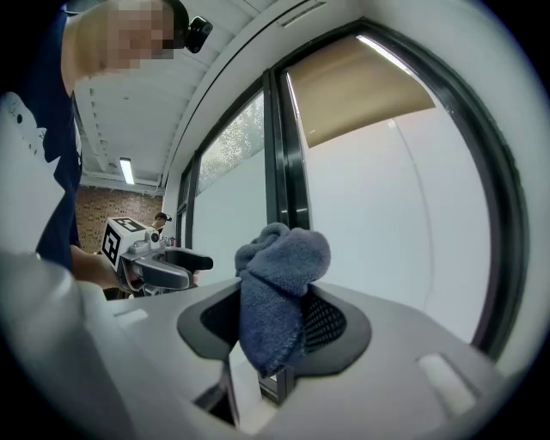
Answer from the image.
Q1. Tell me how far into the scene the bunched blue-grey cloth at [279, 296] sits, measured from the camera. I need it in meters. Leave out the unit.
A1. 0.080

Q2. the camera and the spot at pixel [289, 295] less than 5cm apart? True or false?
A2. false

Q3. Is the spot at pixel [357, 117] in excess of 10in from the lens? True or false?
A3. true

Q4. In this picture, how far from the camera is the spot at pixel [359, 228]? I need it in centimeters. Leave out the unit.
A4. 39.7

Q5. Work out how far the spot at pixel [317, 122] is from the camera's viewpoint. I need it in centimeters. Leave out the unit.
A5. 49.4

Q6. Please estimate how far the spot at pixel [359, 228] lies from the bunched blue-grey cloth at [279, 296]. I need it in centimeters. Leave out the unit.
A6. 42.7

